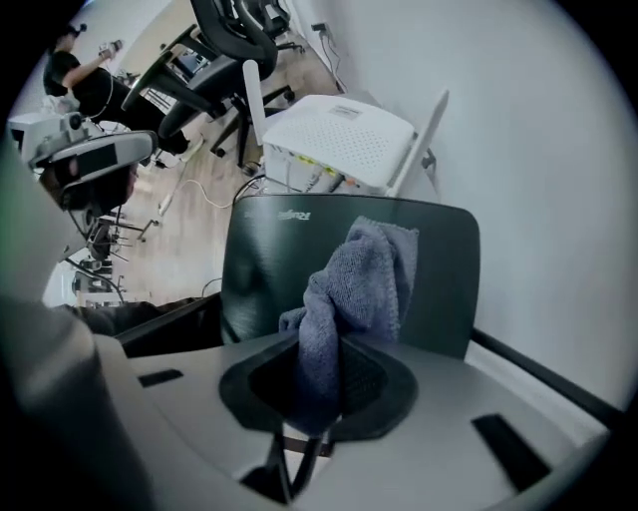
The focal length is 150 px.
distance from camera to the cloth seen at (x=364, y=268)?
It's roughly 105 mm from the lens.
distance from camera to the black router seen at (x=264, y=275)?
It's roughly 129 mm from the lens.
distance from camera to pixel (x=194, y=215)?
It's roughly 840 mm from the lens.
